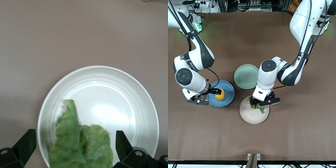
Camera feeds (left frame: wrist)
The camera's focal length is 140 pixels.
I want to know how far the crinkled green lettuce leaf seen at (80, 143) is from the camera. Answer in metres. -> Somewhere near 0.219 metres.
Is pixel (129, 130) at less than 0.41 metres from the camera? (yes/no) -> yes
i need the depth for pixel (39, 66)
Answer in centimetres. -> Maybe 24.1 centimetres.
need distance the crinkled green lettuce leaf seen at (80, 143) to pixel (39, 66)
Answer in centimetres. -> Close to 15.0 centimetres.
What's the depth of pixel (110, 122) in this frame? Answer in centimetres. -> The camera is 23.9 centimetres from pixel (110, 122).
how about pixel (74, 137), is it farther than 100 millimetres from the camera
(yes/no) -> yes
